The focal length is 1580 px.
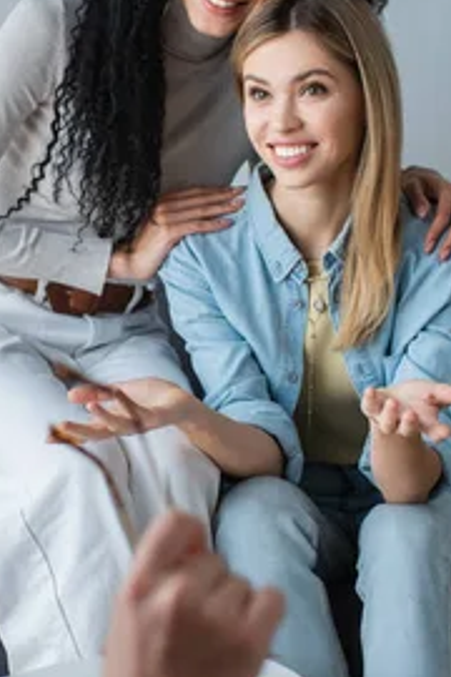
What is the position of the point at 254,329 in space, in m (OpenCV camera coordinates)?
(0.04, -0.01, 2.03)

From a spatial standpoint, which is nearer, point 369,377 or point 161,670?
point 161,670

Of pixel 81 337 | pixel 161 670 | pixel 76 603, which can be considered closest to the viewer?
pixel 161 670

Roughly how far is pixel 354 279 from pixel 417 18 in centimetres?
67

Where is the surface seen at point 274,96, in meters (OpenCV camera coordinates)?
(0.06, -0.29, 1.90)

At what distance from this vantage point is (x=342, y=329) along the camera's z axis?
197cm

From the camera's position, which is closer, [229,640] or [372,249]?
[229,640]

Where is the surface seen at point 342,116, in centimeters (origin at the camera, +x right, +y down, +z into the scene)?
(14, -27, 191)

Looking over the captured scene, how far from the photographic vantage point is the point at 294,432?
1.96m

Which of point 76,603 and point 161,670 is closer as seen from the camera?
point 161,670

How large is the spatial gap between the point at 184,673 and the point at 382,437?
3.99 ft

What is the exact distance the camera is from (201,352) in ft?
6.73

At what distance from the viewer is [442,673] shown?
5.47 ft

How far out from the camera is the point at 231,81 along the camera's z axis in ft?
6.98

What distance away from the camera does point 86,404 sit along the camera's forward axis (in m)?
1.73

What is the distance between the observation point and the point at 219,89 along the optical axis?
6.98 feet

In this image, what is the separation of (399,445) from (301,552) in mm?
164

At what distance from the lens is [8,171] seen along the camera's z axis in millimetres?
2088

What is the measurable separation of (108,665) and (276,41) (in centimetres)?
138

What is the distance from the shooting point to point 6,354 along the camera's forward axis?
1974 millimetres

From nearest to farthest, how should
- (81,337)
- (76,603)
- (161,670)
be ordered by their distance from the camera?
(161,670)
(76,603)
(81,337)

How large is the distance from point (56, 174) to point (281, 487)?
1.69 ft

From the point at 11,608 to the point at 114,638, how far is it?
4.02ft
